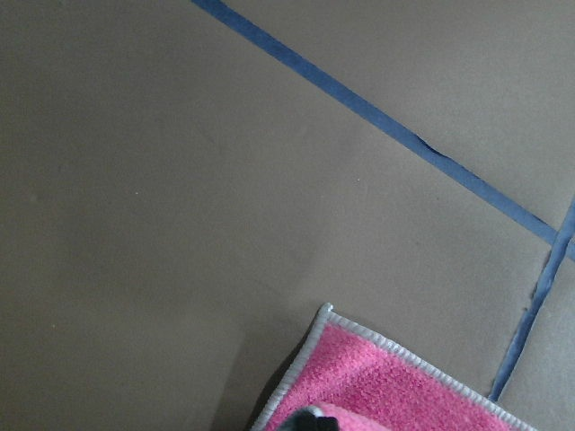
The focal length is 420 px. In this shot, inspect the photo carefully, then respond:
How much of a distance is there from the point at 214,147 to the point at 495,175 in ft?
0.548

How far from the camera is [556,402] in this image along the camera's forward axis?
241 mm

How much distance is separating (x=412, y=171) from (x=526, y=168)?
75 millimetres

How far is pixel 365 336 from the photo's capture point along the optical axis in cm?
22.2

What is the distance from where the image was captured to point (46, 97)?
0.688 feet

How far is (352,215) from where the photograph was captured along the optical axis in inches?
9.13

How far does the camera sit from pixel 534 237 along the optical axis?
252 mm

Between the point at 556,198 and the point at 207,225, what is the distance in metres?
0.213

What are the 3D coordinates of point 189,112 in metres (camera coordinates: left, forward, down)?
(0.052, 0.222, -0.056)

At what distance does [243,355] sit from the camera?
21.2 centimetres

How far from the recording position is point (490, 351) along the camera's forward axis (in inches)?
9.33

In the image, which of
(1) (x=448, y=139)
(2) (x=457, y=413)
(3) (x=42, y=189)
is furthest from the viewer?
(1) (x=448, y=139)

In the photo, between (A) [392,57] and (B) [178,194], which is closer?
(B) [178,194]

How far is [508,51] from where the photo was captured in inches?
10.41

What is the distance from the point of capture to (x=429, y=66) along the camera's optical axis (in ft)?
0.827

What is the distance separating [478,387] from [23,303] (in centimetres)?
24.0

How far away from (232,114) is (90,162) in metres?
0.076

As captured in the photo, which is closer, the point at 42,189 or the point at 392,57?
the point at 42,189

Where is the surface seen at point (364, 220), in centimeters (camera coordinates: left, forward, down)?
(-4.3, 23.3, 0.1)

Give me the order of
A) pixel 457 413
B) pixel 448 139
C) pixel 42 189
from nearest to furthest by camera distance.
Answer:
1. pixel 42 189
2. pixel 457 413
3. pixel 448 139

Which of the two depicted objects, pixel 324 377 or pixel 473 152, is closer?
pixel 324 377

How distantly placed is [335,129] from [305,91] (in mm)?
27

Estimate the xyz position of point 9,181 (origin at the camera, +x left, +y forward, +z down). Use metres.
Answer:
(0.135, 0.202, -0.018)
